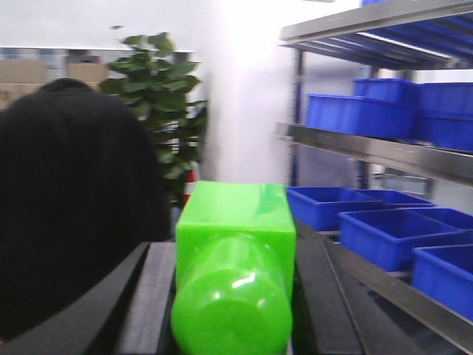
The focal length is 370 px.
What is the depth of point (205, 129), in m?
2.601
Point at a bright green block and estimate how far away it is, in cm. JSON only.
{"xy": [233, 217], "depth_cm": 9.1}
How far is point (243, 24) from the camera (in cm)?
206.2
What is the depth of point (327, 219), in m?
1.881
